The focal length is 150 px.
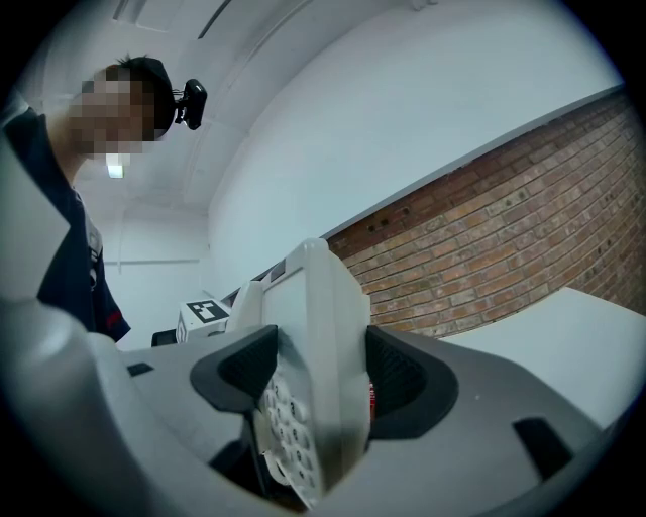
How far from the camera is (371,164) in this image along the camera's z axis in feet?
2.06

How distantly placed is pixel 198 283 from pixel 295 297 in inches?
109.31

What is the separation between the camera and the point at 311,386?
0.204ft

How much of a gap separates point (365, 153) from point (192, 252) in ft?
9.28

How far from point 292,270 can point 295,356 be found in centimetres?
5.0

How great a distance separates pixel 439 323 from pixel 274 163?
151.1 cm

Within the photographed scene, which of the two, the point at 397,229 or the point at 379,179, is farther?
the point at 397,229

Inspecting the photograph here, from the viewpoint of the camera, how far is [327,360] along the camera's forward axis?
6.6cm

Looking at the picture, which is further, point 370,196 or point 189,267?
point 189,267

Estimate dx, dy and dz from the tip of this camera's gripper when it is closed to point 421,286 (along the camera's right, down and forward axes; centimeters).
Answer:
(47.4, 9.8, 52.5)

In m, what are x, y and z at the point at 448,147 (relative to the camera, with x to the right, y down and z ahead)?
(0.497, -0.415, 0.420)

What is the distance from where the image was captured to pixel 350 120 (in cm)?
67.5

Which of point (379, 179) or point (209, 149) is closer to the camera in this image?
point (379, 179)

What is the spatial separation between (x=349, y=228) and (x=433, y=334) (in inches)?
27.86

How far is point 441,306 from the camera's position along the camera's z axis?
0.57m

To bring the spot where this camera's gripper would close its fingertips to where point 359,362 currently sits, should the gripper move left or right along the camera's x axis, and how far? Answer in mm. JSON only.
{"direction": "right", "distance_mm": 30}

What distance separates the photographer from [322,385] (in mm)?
62

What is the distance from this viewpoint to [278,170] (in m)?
1.07

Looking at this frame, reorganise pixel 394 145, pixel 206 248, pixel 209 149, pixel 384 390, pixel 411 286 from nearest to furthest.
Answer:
pixel 384 390, pixel 394 145, pixel 411 286, pixel 209 149, pixel 206 248

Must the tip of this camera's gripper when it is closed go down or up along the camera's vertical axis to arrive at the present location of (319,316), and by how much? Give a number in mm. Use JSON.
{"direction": "up", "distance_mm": 22}

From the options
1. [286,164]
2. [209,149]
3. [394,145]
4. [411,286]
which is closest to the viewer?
[394,145]

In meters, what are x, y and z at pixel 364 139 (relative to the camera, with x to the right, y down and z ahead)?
(0.215, -0.565, 0.637)

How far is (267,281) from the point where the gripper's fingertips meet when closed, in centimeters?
4.7

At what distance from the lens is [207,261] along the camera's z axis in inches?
88.97

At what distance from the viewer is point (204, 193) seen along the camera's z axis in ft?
6.98

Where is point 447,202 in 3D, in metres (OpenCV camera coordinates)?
(0.565, -0.231, 0.550)

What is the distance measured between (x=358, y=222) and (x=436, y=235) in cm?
40.3
